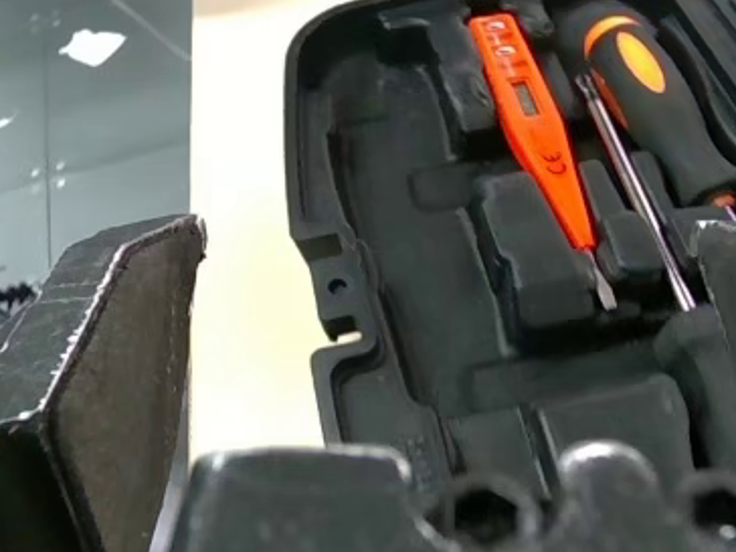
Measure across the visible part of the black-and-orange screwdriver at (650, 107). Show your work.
Physical span ≈ 2.3 cm
Endpoints: (626, 126), (685, 80)
Span in the image = √((685 - 626)² + (126 - 80)²) = 75 px
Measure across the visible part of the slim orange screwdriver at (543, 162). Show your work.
Physical span ≈ 1.5 cm
Endpoints: (526, 170), (571, 152)
Span in the image = √((571 - 526)² + (170 - 152)²) = 48 px
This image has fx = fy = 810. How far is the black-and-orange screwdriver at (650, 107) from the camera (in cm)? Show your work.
Distance = focal length · physical span / span in the image = 810 · 2.3 / 75 = 24.8 cm
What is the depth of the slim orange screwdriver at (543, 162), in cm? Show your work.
Distance = focal length · physical span / span in the image = 810 · 1.5 / 48 = 25.3 cm
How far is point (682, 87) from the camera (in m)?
0.25
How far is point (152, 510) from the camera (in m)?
0.08
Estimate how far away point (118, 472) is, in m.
0.07
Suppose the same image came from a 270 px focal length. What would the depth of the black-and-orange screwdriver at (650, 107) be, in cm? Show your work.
Distance = focal length · physical span / span in the image = 270 · 2.3 / 75 = 8.3 cm
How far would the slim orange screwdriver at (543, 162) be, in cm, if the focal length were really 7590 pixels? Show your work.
Distance = focal length · physical span / span in the image = 7590 · 1.5 / 48 = 237.2 cm
